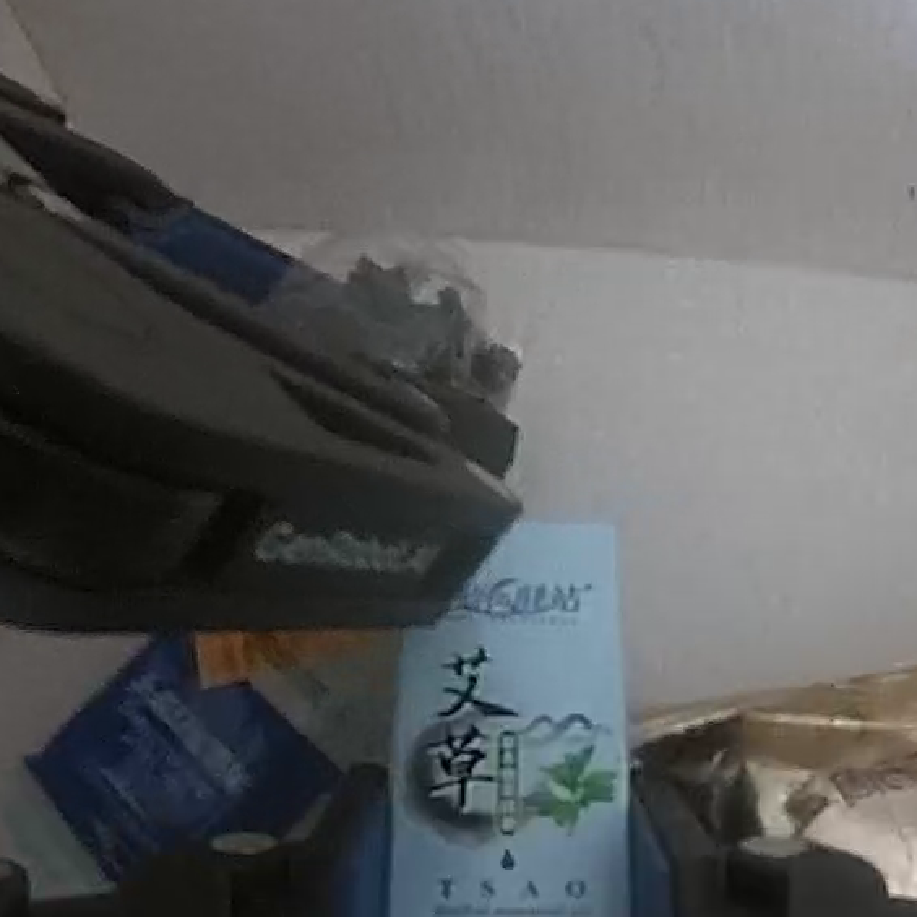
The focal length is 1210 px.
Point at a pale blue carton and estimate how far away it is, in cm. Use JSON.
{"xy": [507, 760], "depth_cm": 13.5}
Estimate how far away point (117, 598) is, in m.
0.088
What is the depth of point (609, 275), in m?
0.250
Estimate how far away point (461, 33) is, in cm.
20.8
